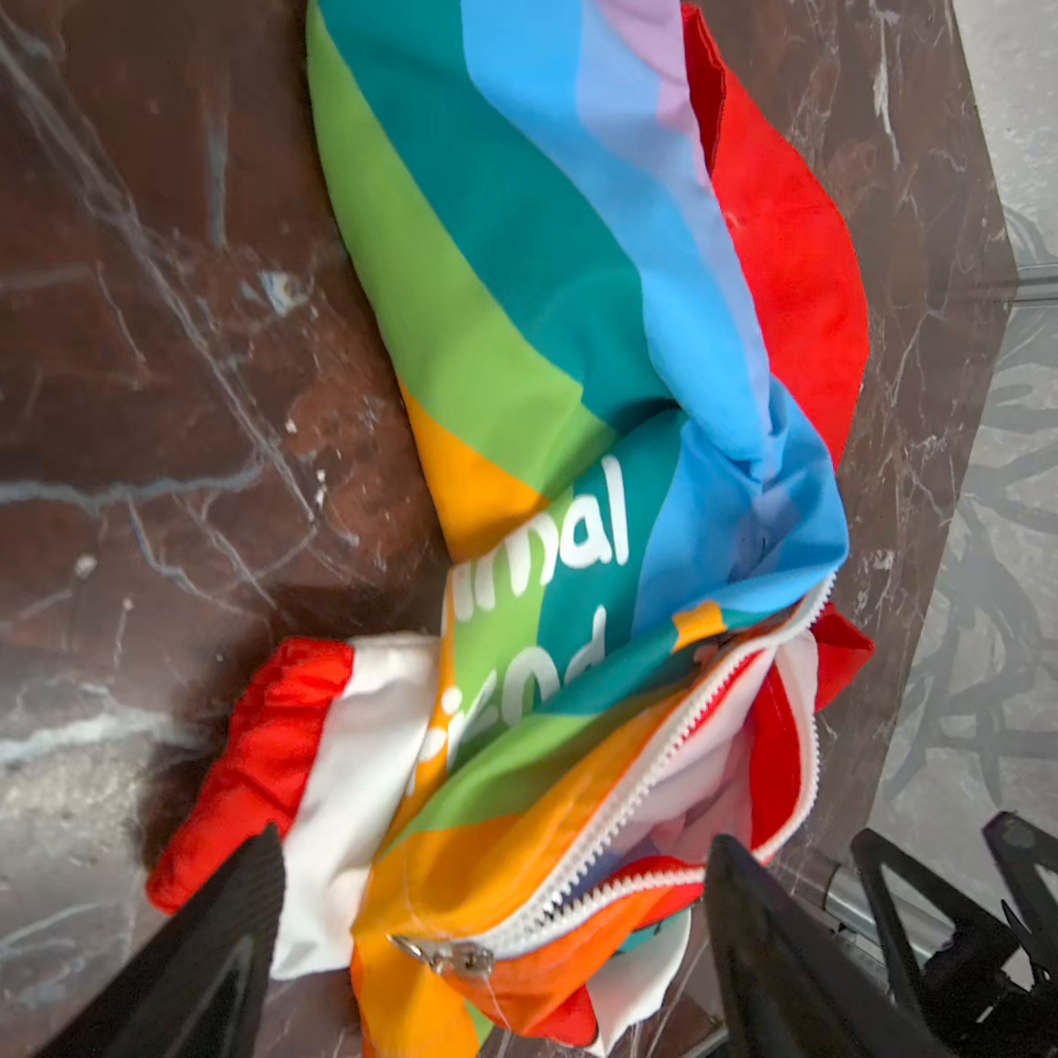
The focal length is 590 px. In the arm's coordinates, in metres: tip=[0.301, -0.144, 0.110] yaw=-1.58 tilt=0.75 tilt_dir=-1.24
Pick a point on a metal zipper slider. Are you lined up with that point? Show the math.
Metal zipper slider: at (451, 957)
Going straight down, the gripper lands at: (271, 672)
Error right in the image ≈ 0.033 m
Error up in the image ≈ -0.084 m
Image right, in the arm's axes = (cos(yaw), sin(yaw)) = (cos(-1.58), sin(-1.58)) = (-0.009, -1.000)
Image up, in the arm's axes = (-sin(yaw), cos(yaw)) = (1.000, -0.009)
Move = error right * image right + error up * image up = 0.033 * (-0.009, -1.000) + (-0.084) * (1.000, -0.009) = (-0.084, -0.032) m
Target = tip + move = (0.301, -0.144) + (-0.084, -0.032) = (0.217, -0.176) m
Distance to move = sqrt((-0.084)^2 + (-0.032)^2) = 0.090 m
Lined up (within 0.02 m)? 0.090 >= 0.02, so no
